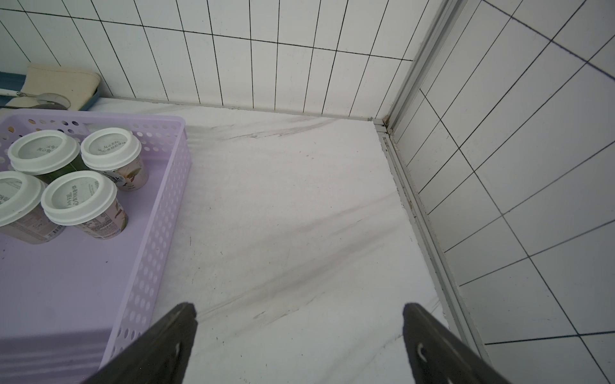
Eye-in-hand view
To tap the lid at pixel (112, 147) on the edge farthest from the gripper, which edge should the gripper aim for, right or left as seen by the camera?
left
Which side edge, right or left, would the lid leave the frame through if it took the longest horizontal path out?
right
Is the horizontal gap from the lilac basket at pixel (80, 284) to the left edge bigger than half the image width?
no
